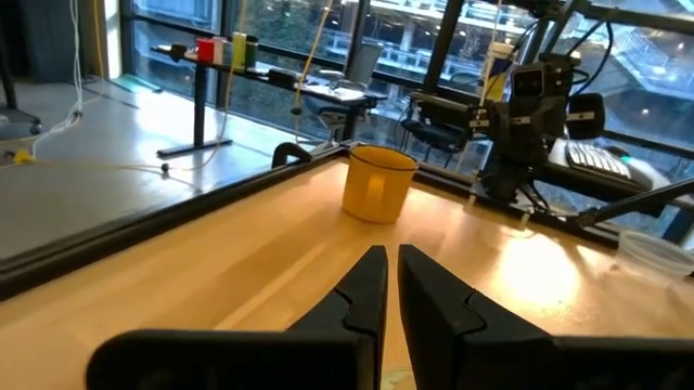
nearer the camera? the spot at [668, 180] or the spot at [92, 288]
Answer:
the spot at [92, 288]
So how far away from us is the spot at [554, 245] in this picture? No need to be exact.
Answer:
619 millimeters
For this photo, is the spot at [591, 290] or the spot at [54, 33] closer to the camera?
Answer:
the spot at [591, 290]
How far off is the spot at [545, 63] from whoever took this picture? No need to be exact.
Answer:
529 millimeters
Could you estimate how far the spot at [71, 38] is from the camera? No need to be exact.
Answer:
3717 millimeters
